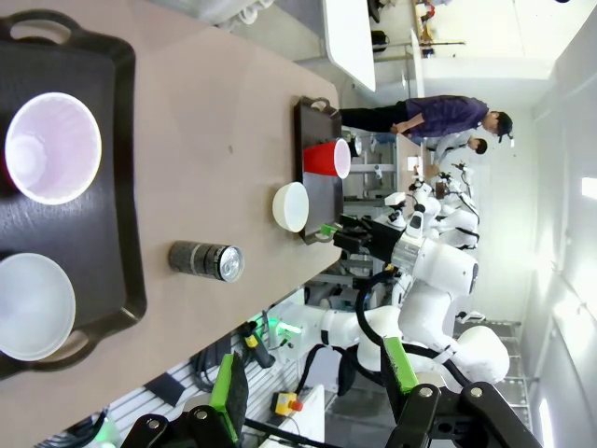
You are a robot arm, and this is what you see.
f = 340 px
[request] What's the camera depth reading for the can at (205, 259)? (in meters)
[reply] 0.508 meters
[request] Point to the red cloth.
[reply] no red cloth visible
